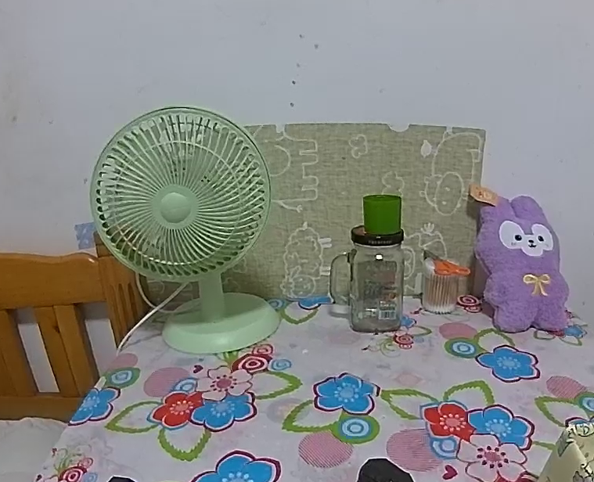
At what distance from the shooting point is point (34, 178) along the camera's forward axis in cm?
76.2

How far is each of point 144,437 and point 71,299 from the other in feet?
1.36

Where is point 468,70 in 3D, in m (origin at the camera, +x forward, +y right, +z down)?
(0.695, 0.257, -0.279)

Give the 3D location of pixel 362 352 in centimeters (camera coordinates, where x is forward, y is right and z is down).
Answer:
(60.7, 8.5, 14.4)

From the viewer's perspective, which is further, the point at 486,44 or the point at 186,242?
the point at 486,44

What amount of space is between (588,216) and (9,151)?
1026 millimetres

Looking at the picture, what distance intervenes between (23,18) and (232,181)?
55.6cm

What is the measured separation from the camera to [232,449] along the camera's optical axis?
1.426 feet

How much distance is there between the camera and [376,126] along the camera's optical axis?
729 mm

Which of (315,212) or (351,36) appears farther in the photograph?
(315,212)

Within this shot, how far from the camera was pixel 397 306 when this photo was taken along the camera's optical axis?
2.144ft

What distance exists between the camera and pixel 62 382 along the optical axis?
83.7 cm

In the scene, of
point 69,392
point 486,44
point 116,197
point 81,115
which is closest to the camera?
point 116,197

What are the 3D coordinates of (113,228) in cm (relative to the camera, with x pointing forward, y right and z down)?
(55.9, -22.2, -2.2)

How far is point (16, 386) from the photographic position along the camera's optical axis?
842 millimetres

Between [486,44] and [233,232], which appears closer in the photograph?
[233,232]

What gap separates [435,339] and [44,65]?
2.539 ft

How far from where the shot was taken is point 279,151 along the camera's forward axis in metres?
0.75

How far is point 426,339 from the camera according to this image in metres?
0.64

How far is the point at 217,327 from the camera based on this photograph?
2.160 feet

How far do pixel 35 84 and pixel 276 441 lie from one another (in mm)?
705

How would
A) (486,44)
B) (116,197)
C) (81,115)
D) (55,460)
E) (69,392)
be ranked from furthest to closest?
(69,392) > (81,115) > (486,44) > (116,197) > (55,460)

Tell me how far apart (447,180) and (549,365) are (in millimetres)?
335
